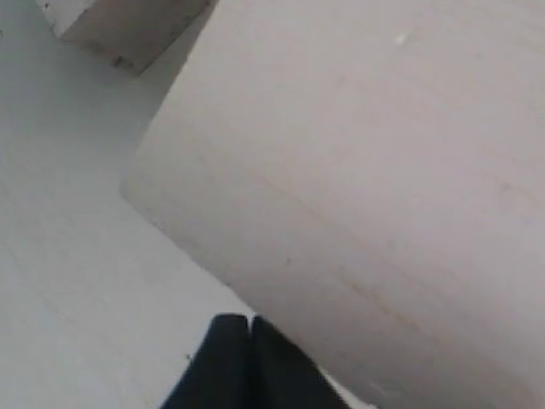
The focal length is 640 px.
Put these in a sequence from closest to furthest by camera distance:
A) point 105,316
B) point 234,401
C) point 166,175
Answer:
point 234,401, point 166,175, point 105,316

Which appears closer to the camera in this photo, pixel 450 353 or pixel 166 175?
pixel 450 353

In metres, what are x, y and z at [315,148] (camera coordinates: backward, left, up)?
(-0.105, -0.007, 0.009)

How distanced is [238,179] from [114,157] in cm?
13.1

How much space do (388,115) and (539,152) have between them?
22 mm

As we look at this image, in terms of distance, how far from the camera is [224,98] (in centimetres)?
11.5

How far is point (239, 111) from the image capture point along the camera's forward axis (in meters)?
0.113

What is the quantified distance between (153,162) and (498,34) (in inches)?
2.49

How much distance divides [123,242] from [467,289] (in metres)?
0.154

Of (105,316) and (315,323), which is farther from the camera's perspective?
(105,316)

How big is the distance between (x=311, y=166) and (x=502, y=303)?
35mm

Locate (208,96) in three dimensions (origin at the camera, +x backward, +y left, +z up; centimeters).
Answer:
(-11.7, 1.2, 2.0)

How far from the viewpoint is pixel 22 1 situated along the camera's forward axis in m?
0.262

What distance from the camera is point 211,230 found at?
0.113 m

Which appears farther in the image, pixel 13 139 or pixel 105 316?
pixel 13 139

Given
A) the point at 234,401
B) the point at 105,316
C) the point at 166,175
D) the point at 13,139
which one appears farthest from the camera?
the point at 13,139

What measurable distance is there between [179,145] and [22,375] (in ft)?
0.520

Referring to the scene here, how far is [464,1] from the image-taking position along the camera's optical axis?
97 millimetres

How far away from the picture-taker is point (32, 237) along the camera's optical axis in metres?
0.244

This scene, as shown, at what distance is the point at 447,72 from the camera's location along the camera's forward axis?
0.097 m

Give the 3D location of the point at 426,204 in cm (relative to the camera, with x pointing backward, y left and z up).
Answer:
(-9.6, -2.3, 0.0)

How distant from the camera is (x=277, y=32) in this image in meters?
0.112

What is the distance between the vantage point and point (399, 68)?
10.1 cm
